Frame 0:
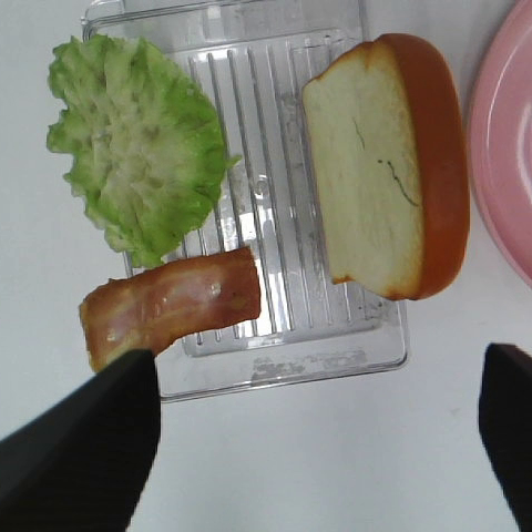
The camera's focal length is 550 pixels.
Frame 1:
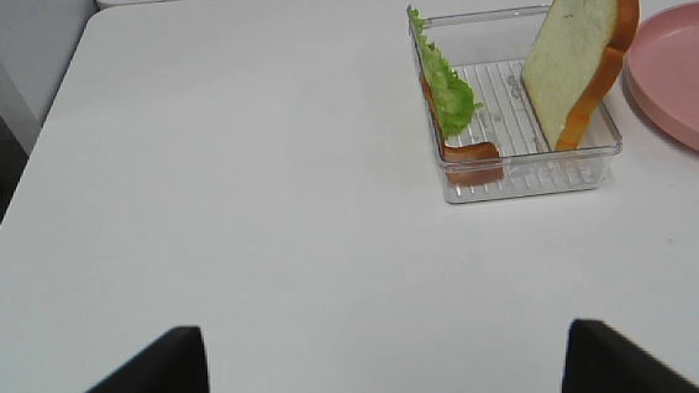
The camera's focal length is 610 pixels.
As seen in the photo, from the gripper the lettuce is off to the right.
